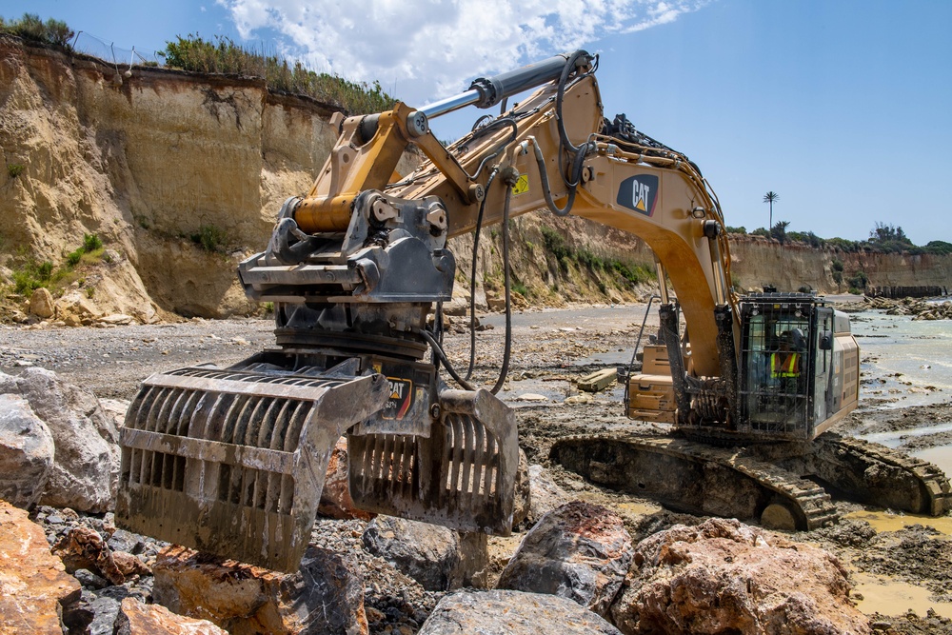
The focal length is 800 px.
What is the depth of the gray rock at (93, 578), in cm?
403.5
